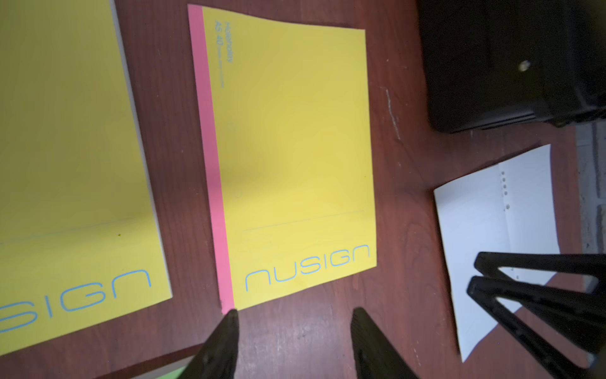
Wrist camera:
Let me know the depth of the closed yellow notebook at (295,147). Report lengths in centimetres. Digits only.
18.5
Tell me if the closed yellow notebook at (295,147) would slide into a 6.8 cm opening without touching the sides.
No
